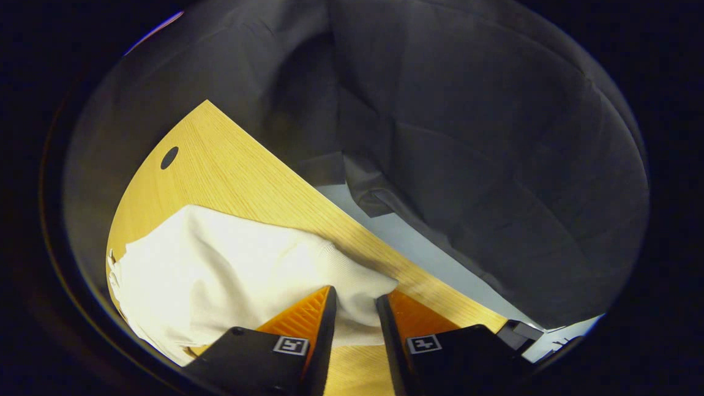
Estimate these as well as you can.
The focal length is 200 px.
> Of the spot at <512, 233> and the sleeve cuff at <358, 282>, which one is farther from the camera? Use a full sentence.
Of the sleeve cuff at <358, 282> and the spot at <512, 233>, the more distant from the viewpoint is the spot at <512, 233>.
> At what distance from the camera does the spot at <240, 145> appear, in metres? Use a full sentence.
Measured from the camera, the spot at <240, 145> is 0.219m away.
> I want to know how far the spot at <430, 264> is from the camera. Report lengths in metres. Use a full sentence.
The depth of the spot at <430, 264> is 0.829m.
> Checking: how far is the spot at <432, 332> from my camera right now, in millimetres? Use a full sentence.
The camera is separated from the spot at <432, 332> by 63mm.
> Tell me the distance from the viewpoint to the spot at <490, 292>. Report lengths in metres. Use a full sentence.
The camera is separated from the spot at <490, 292> by 0.681m.
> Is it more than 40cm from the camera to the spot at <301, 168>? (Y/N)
Y.
